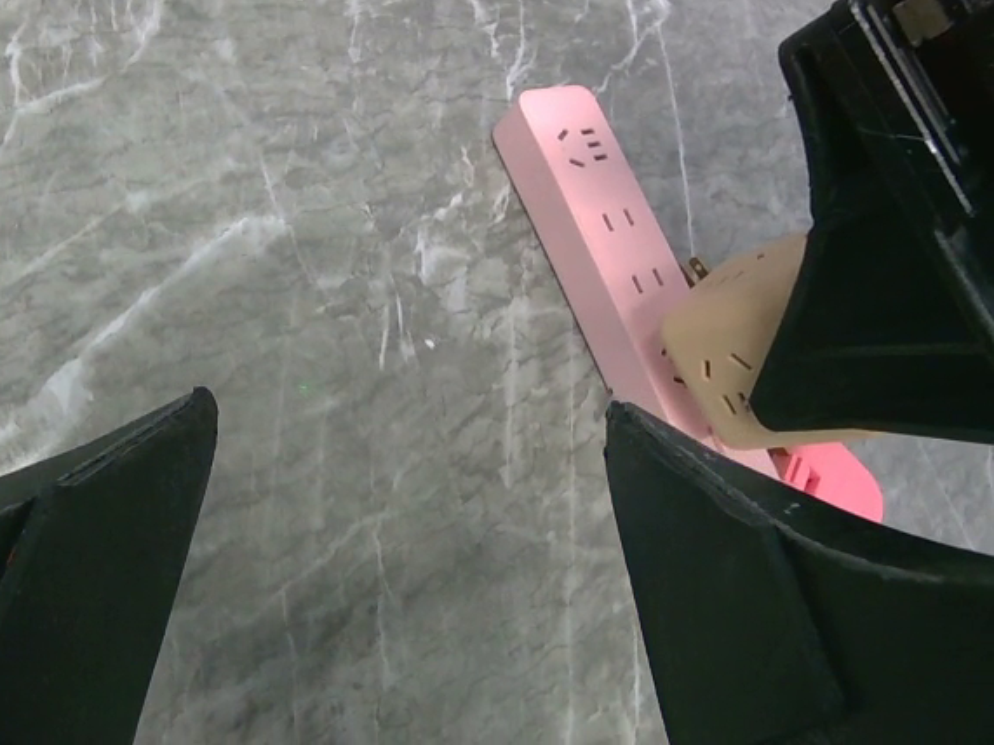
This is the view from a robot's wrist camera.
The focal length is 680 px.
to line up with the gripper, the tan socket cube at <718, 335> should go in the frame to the left.
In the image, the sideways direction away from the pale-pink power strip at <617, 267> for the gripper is left.
